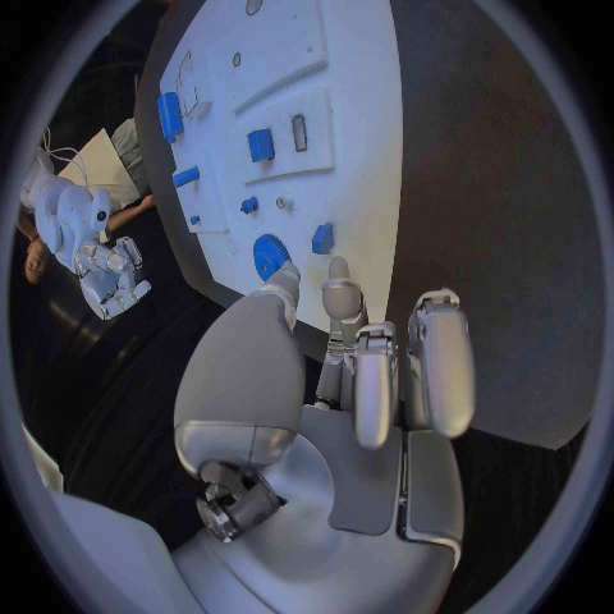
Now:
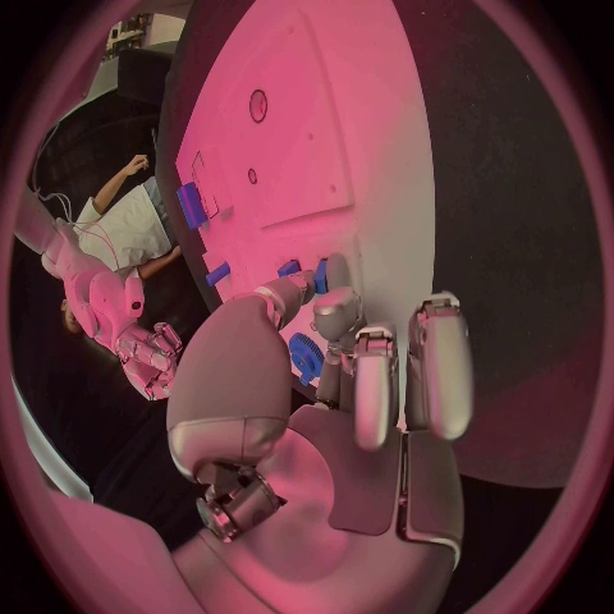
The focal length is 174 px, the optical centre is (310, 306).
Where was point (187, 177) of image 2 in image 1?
[169, 92]
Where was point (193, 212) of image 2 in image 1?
[170, 121]
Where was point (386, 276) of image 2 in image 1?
[359, 127]
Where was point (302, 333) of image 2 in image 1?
[268, 231]
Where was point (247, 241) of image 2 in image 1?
[221, 135]
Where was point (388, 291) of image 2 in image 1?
[360, 143]
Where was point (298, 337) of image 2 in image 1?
[263, 235]
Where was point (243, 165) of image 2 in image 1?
[229, 53]
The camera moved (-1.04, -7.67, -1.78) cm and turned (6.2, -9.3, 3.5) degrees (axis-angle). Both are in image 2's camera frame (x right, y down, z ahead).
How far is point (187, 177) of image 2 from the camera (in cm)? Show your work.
In image 1: (169, 92)
Lens distortion: too large to triangulate
Estimated depth ~ 23.5 cm
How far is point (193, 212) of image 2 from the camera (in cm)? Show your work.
In image 1: (170, 121)
Lens distortion: too large to triangulate
Estimated depth ~ 22.9 cm
